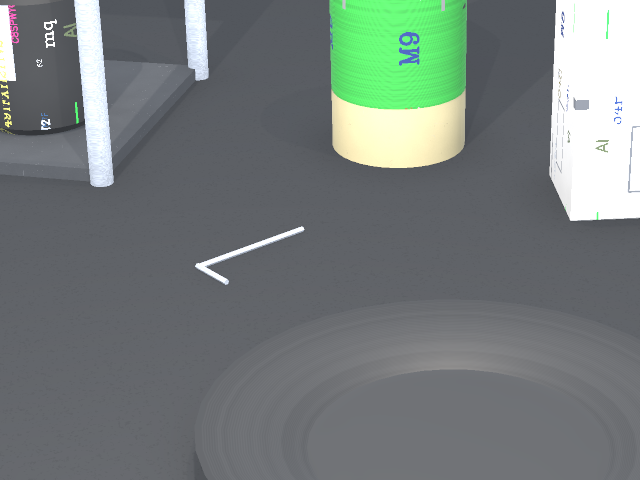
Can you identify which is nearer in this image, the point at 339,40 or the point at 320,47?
the point at 339,40

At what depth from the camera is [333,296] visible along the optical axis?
35.76 inches

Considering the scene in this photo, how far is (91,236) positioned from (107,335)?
12.6 centimetres

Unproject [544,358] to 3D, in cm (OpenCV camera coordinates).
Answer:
(11.1, 5.9, 82.2)

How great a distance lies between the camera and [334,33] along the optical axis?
1.060 metres

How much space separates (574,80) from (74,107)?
0.345 meters

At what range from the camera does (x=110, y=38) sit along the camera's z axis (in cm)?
132.2

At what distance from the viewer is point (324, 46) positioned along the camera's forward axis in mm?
1292

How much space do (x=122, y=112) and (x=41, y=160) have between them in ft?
0.309

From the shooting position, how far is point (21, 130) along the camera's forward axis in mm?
1105

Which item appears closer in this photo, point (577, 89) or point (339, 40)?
point (577, 89)

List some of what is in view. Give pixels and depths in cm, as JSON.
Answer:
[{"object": "hex key", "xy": [241, 251], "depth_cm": 95.8}]

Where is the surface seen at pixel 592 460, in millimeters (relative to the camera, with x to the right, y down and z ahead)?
(123, 99, 748)

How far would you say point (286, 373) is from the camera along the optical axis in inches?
31.85

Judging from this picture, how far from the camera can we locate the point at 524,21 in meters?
1.336

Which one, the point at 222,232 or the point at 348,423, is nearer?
the point at 348,423

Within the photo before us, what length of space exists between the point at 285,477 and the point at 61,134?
0.447 m

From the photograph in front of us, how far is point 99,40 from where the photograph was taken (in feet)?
3.329
